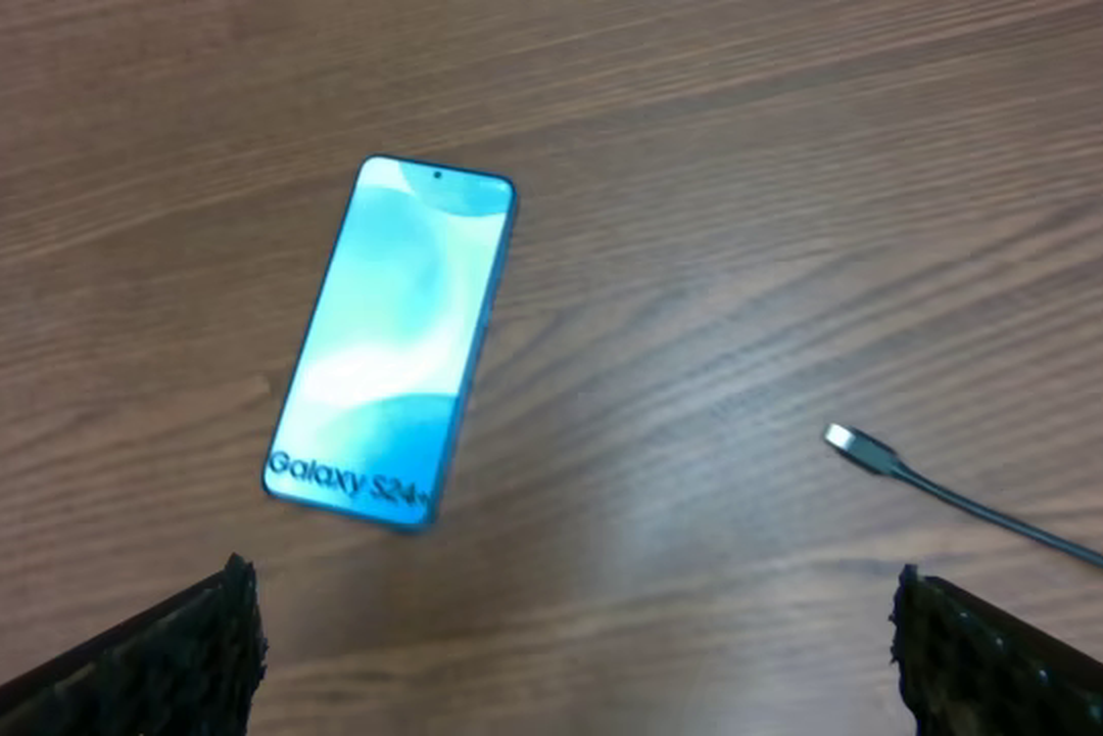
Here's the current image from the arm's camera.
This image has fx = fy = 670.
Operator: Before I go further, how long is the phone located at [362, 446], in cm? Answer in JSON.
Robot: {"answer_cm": 15.4}
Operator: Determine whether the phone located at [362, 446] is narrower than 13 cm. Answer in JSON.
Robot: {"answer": true}
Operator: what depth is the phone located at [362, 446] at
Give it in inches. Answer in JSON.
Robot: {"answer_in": 10.8}
